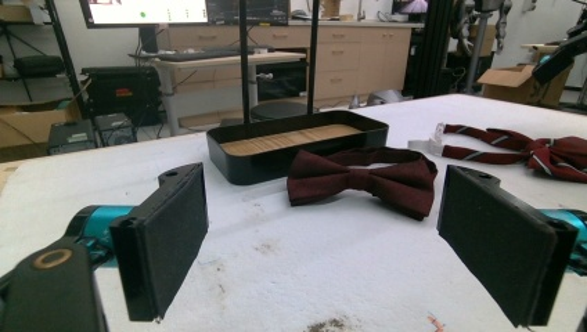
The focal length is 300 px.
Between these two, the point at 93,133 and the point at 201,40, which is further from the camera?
the point at 201,40

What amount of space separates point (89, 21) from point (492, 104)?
5.113ft

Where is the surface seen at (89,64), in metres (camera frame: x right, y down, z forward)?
(-1.732, -0.863, 2.524)

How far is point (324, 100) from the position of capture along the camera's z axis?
122.97 inches

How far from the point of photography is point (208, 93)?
1.856 metres

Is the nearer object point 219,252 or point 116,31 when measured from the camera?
point 219,252

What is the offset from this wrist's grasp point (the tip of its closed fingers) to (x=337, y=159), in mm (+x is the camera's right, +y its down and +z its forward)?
(35, -14, 199)

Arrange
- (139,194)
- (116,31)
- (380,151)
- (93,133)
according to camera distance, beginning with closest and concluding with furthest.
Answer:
(139,194) < (380,151) < (93,133) < (116,31)

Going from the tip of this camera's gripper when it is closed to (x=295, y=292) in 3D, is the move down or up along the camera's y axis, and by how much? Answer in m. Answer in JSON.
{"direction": "down", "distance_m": 0.065}

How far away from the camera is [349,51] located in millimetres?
3033

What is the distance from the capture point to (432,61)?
1.603 m

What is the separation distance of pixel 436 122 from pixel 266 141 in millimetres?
287

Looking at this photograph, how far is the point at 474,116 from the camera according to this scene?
1.680 feet

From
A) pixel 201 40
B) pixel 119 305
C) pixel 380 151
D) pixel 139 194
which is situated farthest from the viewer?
pixel 201 40

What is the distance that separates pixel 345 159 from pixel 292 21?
8.387 ft

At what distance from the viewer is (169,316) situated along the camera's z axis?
156 millimetres

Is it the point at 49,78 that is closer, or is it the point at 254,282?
the point at 254,282

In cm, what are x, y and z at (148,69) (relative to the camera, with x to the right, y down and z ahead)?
(-118.9, -79.1, 245.2)

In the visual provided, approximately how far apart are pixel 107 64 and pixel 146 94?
0.473 metres

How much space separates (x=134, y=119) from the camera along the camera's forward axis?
8.401 feet

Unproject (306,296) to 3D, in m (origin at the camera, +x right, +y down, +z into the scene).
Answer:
(0.007, 0.073, 0.168)

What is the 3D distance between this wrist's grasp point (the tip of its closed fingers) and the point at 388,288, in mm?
98

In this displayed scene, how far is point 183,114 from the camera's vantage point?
1.797 metres

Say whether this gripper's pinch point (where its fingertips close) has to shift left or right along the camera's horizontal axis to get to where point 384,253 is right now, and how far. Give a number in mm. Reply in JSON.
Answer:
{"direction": "right", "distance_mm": 51}

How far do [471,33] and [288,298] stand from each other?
386.7 cm

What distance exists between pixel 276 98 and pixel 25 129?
1937 mm

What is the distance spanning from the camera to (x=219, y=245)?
20.8 centimetres
